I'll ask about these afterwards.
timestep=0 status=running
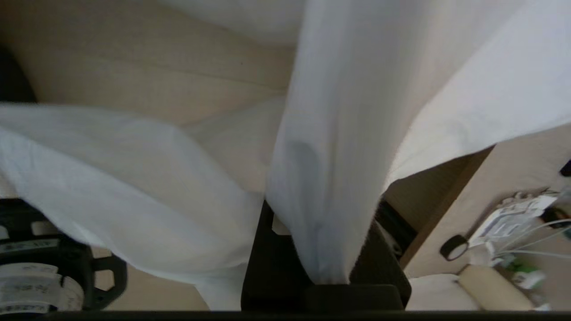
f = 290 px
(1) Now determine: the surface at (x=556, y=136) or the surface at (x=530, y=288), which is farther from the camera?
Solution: surface at (x=530, y=288)
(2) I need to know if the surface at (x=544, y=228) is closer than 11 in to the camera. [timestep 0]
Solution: No.
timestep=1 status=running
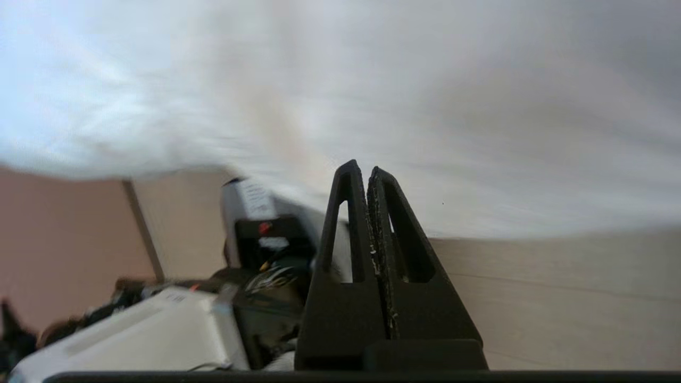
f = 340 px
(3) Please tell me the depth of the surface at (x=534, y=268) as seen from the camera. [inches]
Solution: 29.1
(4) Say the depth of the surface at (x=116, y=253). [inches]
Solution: 78.2
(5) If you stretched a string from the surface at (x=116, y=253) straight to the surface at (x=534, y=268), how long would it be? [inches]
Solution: 85.1
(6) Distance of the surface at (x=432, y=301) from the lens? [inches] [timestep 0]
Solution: 23.8
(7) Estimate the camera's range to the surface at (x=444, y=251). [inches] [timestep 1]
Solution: 33.6
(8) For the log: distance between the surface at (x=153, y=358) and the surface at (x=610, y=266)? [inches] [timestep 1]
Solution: 32.4
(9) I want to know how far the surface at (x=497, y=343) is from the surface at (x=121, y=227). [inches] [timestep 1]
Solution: 81.7
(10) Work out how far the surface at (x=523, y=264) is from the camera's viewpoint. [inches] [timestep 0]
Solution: 28.6
